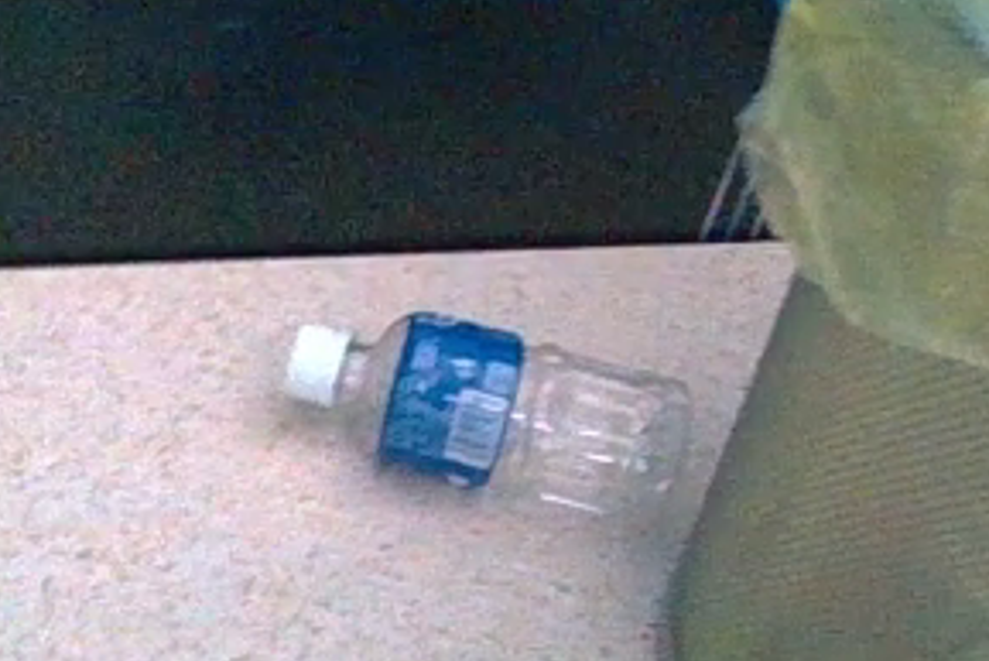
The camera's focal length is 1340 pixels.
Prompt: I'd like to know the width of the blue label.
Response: About 4.5 cm across.

